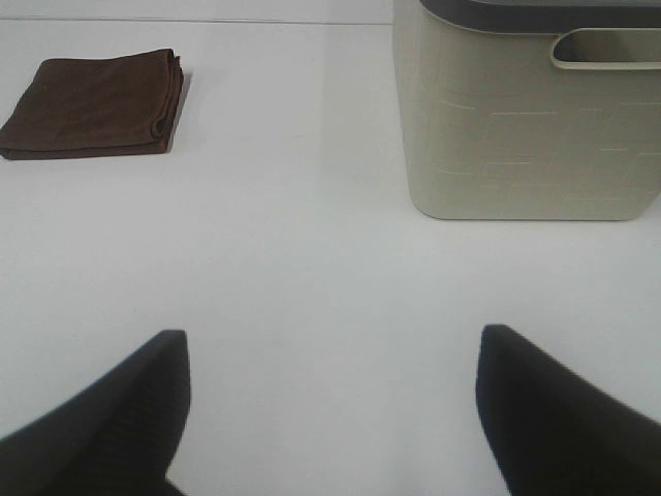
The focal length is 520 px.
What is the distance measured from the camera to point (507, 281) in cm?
42.1

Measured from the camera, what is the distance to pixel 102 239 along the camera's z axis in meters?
0.455

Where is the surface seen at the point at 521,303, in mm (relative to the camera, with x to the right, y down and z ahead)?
(149, 57, 407)

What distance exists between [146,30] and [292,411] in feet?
1.793

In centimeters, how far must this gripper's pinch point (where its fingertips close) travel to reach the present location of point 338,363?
26.5

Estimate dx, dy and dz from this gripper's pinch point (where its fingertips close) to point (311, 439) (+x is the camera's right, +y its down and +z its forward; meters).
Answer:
(-0.013, 0.107, 0.222)

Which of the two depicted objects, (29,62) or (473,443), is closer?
(473,443)

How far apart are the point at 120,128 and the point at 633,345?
49.1 cm

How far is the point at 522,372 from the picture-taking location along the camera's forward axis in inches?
3.84

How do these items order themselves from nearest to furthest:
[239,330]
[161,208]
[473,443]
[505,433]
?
[505,433] < [473,443] < [239,330] < [161,208]

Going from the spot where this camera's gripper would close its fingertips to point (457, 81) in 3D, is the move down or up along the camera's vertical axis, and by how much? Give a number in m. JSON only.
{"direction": "up", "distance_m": 0.126}

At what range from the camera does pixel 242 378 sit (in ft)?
1.215

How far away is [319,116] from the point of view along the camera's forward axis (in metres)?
0.564

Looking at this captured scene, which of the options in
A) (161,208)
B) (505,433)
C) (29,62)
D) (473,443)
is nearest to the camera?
(505,433)

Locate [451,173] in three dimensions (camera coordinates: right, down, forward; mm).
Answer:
(94, -44, 401)

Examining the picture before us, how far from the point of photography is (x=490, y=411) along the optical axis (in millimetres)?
113

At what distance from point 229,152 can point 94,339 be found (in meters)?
0.223

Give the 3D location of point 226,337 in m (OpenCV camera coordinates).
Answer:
(-0.079, 0.081, 0.391)

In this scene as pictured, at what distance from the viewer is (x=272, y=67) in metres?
0.624

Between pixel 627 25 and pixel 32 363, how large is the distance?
17.35 inches

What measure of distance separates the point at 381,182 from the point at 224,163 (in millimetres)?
157

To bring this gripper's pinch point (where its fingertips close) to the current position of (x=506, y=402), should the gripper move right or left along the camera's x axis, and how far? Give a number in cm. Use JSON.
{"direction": "right", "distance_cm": 3.5}

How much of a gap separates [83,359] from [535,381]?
36.8 centimetres

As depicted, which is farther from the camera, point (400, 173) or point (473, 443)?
point (400, 173)

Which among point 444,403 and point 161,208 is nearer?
point 444,403

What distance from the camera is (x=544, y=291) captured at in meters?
0.413

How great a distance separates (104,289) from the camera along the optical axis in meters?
0.421
